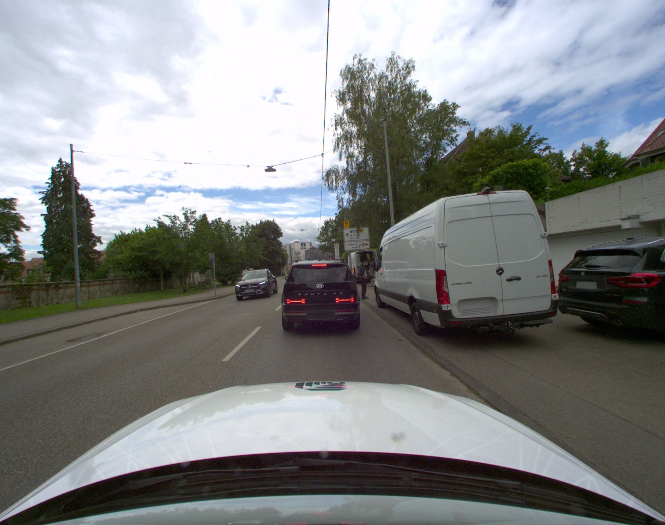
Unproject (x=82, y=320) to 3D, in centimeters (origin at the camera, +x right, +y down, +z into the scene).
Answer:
(-971, 220, 1132)

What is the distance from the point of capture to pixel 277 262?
62817 mm

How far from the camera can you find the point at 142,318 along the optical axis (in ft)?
38.0

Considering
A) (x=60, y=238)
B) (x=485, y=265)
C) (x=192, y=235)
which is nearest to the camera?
(x=485, y=265)

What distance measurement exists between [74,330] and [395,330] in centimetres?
1037

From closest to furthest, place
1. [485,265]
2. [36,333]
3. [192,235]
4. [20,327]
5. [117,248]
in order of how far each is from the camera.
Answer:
1. [485,265]
2. [36,333]
3. [20,327]
4. [192,235]
5. [117,248]

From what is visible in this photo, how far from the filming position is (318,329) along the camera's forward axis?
683 centimetres

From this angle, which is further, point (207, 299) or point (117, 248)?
point (117, 248)

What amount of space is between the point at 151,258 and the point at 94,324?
15110mm

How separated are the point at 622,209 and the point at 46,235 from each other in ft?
196

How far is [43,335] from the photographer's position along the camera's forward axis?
353 inches

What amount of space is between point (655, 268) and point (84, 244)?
191ft

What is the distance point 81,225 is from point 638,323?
188 ft

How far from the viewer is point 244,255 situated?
117 feet

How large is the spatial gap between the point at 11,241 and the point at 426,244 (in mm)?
54657

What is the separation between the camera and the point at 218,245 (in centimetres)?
3184

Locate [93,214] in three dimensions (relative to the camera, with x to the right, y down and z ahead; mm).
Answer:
(-38338, -7624, 47070)

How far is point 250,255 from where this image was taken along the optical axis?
36.2 meters

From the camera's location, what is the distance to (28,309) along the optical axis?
579 inches

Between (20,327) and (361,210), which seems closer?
(20,327)

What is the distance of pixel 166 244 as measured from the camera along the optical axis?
21.9 m

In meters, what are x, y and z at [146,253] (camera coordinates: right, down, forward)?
(-15.25, -0.71, 24.23)

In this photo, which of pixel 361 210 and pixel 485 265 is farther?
pixel 361 210
